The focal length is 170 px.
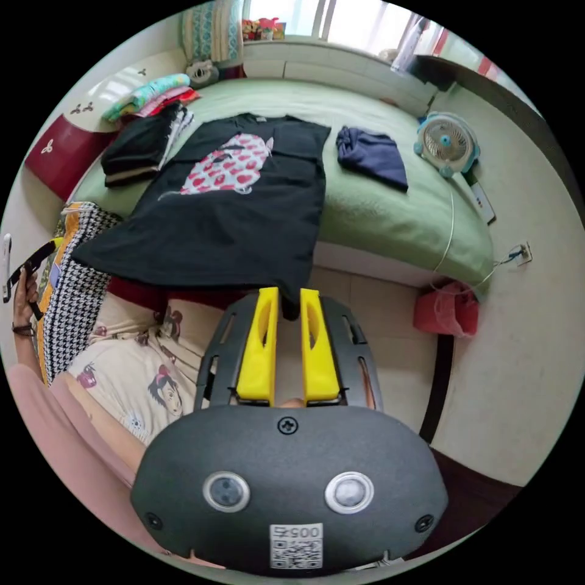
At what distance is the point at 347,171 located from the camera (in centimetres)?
40.5

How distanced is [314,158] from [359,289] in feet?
2.131

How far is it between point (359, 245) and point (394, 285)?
56.4 centimetres

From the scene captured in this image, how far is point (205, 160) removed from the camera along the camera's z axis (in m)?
0.394

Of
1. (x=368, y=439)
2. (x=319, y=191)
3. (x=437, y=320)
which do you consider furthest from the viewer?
(x=437, y=320)

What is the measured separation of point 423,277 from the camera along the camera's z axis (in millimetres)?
717

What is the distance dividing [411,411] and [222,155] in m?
1.540

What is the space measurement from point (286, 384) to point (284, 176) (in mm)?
812

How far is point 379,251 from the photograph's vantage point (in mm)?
484

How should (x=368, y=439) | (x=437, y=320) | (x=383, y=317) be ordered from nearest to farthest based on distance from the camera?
(x=368, y=439)
(x=437, y=320)
(x=383, y=317)

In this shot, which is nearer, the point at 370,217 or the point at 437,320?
the point at 370,217

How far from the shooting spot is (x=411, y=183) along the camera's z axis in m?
0.434

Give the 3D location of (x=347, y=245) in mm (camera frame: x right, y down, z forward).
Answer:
(159, -159, 488)

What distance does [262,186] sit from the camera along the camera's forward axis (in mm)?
374

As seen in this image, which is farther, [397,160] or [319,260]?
[319,260]

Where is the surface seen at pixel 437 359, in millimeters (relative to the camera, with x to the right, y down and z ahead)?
(927, 402, 832)

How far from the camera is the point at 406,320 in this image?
85.9 cm

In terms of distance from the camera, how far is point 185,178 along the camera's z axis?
0.382m

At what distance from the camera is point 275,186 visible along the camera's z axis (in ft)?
1.235

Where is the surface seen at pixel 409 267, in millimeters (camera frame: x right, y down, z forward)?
(513, -135, 662)

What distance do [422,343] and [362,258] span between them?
0.684 m

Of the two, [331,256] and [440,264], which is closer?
[440,264]

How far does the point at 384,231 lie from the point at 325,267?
0.440 metres
